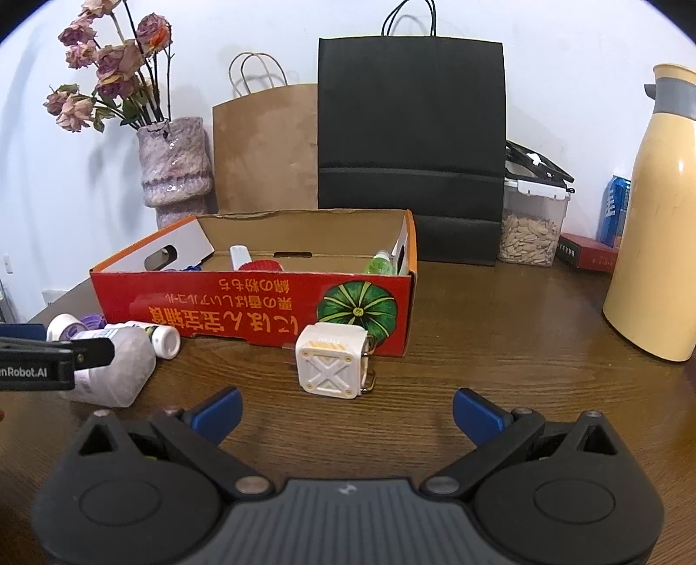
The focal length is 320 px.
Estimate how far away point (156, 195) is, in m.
0.454
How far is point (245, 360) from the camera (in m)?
0.255
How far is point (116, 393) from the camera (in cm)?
18.9
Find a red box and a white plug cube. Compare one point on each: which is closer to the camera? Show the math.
Red box: at (252, 309), depth ≈ 25.1 cm
White plug cube: at (333, 367), depth ≈ 20.5 cm
Compare the depths: 20.5 < 25.1
Answer: white plug cube
